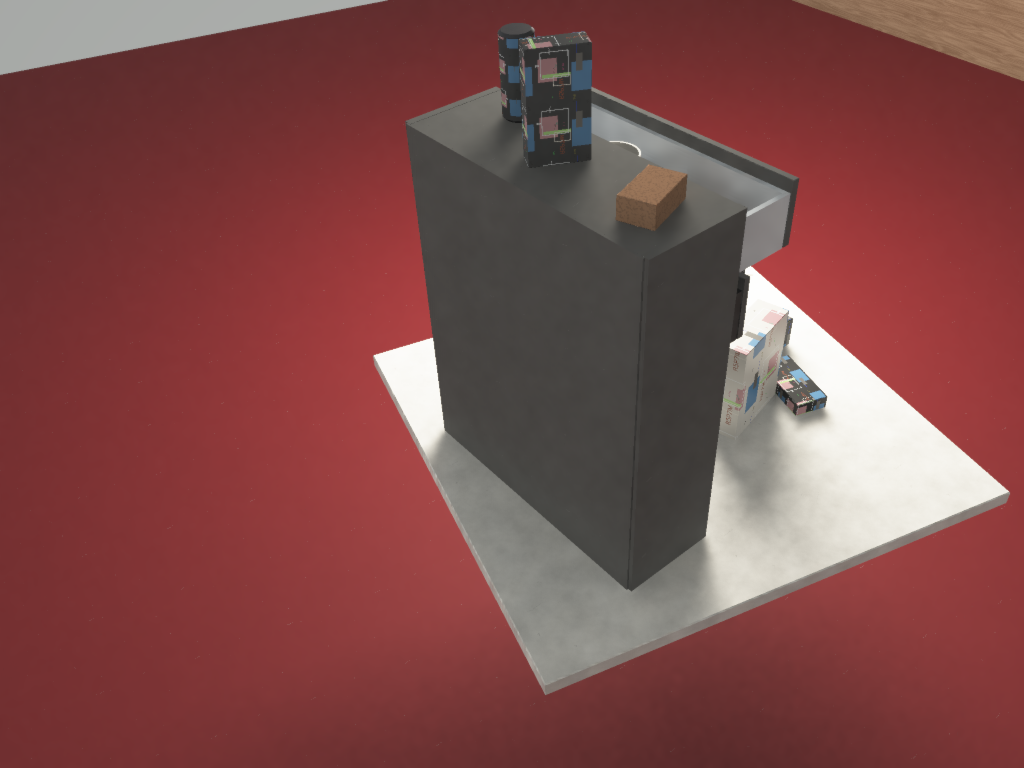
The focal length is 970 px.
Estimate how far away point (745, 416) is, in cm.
182.6
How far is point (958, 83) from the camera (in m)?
4.610
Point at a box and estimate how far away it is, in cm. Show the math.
Position in the image: (798, 388)
Edge pixels: (779, 371), (814, 409)
Apparent span = √((814 - 779)² + (409 - 371)²) = 52 px
Actual span ≈ 10.6 cm
Depth = focal length × actual span / apparent span = 970 × 10.6 / 52 = 197.7 cm
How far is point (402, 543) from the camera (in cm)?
261.6
